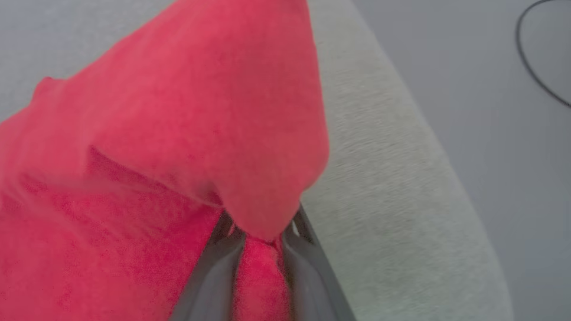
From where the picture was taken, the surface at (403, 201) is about 17 cm away.
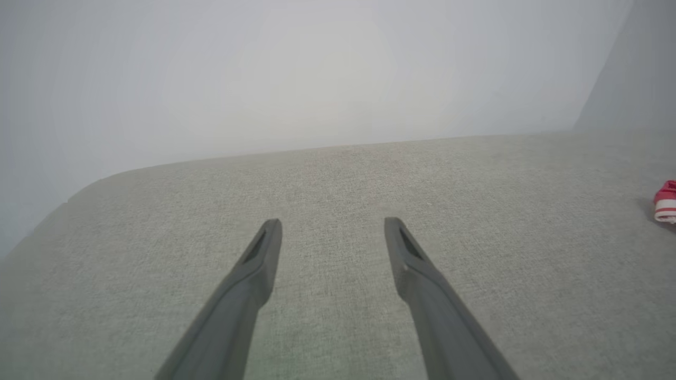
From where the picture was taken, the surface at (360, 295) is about 18 cm away.
